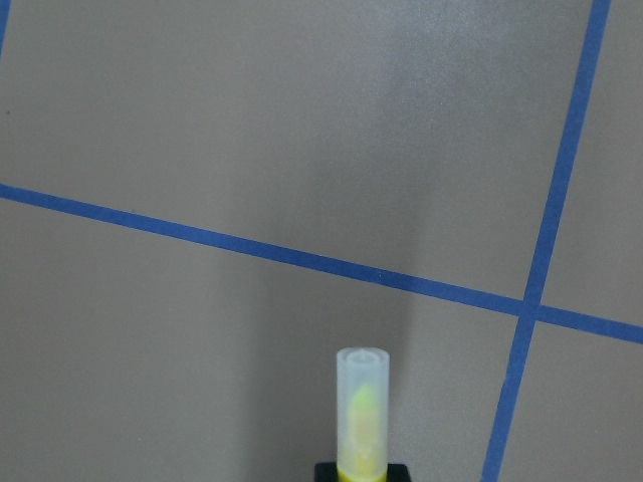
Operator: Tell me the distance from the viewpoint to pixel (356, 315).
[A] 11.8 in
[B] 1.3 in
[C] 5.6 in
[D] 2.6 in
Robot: A
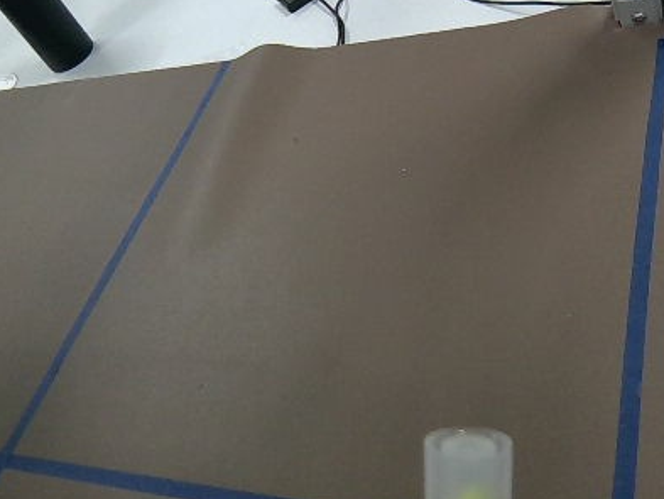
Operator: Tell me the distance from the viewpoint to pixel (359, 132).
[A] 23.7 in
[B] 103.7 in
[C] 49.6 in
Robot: A
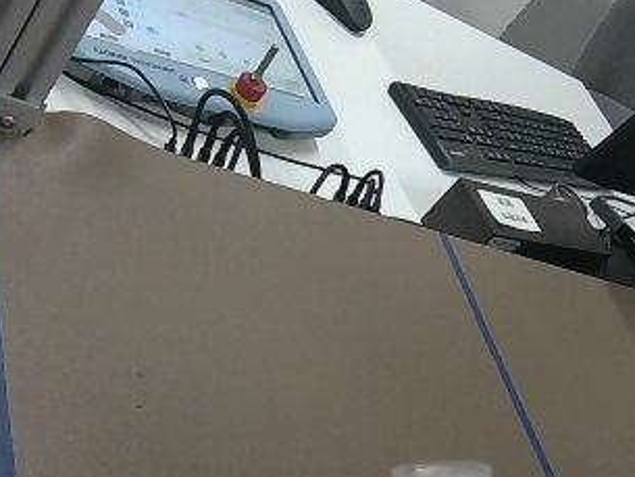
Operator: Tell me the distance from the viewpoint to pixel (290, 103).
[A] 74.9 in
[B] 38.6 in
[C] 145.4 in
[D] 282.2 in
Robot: B
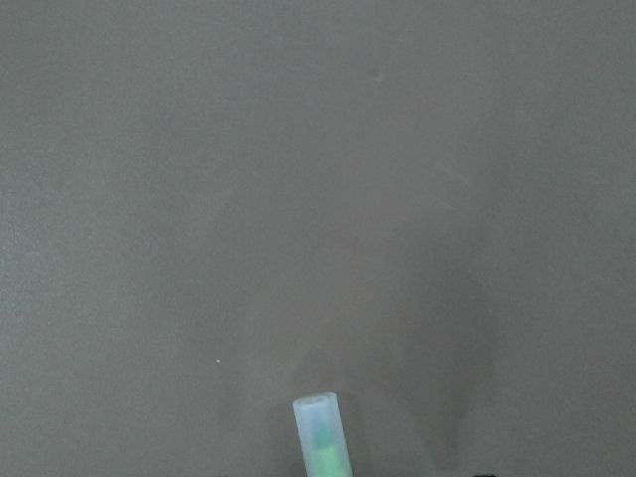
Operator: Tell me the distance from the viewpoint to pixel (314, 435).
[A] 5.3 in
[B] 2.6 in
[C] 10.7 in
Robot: A
